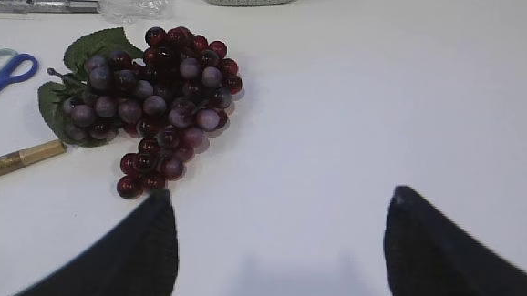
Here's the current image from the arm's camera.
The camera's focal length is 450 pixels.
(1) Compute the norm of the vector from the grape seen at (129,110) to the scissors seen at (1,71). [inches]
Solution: 6.6
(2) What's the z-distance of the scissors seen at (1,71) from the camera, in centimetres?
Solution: 44.0
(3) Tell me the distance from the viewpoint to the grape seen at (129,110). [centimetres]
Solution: 36.8
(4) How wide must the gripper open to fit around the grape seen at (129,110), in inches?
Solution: 0.7
